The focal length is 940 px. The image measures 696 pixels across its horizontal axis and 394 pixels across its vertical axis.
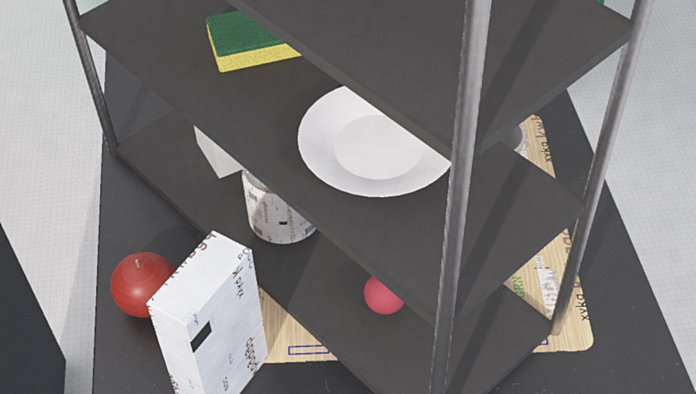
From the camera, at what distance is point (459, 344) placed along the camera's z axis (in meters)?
0.928

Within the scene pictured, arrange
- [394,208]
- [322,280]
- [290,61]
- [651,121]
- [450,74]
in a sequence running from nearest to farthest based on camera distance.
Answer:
[450,74], [394,208], [290,61], [322,280], [651,121]

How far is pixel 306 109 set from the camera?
875 millimetres

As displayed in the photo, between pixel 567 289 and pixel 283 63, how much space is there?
0.346 m

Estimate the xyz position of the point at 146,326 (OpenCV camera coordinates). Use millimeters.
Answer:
(-206, 132, 964)

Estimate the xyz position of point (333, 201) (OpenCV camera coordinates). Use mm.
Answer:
(-12, 4, 802)

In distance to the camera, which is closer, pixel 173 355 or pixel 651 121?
pixel 173 355

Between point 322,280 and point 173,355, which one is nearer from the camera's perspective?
point 173,355

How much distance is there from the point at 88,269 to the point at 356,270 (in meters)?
1.210

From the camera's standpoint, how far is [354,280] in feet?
3.218

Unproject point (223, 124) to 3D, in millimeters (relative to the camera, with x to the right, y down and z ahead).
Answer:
(-114, -67, 864)

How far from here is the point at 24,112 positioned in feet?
7.782

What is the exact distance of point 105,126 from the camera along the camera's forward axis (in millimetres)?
1079

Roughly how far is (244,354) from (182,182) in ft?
0.881

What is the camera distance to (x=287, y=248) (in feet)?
3.312

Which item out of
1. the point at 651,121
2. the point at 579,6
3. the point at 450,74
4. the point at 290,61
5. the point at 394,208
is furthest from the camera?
the point at 651,121

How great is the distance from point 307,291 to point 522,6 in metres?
0.419

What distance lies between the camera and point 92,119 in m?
2.352

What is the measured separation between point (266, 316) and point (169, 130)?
0.290m

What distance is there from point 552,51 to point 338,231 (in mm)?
242

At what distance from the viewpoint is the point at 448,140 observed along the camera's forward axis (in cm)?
58.2

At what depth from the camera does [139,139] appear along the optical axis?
111.9 cm

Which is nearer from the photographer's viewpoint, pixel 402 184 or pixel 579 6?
pixel 579 6
